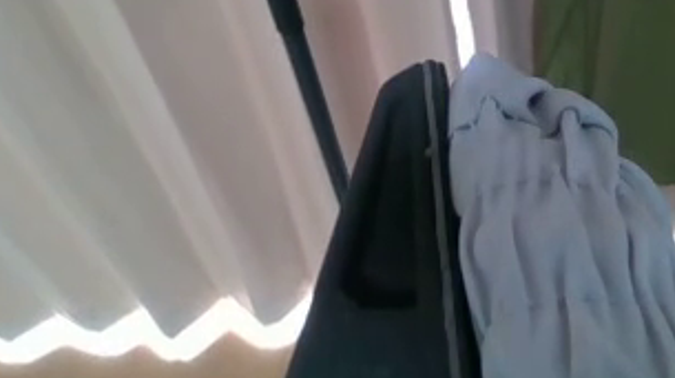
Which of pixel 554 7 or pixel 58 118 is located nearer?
pixel 554 7

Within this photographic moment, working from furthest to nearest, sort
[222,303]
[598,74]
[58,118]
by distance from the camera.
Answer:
1. [222,303]
2. [58,118]
3. [598,74]

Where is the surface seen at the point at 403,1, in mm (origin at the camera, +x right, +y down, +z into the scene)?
(81, -232, 871)

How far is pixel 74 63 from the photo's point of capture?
1010 mm

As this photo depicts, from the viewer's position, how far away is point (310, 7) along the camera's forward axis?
89.6 cm

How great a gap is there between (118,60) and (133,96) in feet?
0.223

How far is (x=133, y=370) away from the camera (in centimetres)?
146.8

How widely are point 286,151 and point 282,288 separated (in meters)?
0.347

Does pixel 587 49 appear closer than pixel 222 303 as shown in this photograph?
Yes

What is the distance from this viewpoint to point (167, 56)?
940 millimetres

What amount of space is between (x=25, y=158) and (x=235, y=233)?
33.5 cm

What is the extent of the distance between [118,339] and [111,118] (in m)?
0.591

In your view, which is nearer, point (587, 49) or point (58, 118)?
point (587, 49)

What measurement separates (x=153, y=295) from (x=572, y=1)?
94.5cm

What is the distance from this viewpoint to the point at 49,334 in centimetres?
153.2

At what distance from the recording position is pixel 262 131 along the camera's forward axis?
1.095 metres

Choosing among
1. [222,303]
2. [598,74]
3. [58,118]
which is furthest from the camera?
[222,303]

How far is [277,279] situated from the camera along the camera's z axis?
134.9 cm

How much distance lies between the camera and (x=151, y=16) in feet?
2.934

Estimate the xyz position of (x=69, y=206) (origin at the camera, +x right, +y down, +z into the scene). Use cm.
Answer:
(-42.9, 2.5, 120.6)

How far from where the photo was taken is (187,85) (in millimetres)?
982

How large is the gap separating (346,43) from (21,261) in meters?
0.754

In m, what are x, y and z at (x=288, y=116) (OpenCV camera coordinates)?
(-0.069, -0.105, 1.032)
